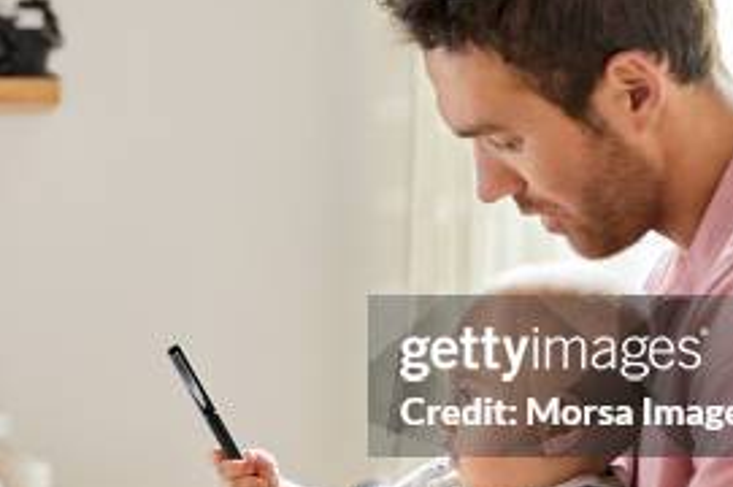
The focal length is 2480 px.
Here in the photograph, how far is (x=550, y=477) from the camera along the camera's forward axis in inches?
91.5

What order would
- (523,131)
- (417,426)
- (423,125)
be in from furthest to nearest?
(423,125), (417,426), (523,131)

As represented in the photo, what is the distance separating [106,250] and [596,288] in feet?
6.21

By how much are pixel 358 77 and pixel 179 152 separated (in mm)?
328

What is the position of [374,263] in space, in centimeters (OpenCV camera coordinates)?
(1, 3, 415)

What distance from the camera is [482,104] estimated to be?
228 cm

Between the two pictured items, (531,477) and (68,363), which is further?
(68,363)

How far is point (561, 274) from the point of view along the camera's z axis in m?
2.40

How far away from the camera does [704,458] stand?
79.9 inches

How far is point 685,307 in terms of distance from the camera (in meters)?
2.25

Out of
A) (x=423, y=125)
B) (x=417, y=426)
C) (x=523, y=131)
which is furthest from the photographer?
(x=423, y=125)

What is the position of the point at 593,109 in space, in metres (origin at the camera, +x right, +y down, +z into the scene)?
(0.20, -0.12, 2.25)

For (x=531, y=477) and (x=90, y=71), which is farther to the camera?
(x=90, y=71)

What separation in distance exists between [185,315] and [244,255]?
14cm

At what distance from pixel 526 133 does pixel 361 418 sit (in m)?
1.93

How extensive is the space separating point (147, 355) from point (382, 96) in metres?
0.59

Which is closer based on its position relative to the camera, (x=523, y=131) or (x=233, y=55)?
(x=523, y=131)

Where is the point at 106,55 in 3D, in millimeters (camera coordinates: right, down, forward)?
(-437, -316, 4148)

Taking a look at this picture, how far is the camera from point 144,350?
4.14 meters

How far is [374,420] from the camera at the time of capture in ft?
13.4

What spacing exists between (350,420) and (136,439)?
360 millimetres

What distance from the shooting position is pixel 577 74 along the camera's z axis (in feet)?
7.31

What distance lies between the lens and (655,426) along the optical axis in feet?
7.17
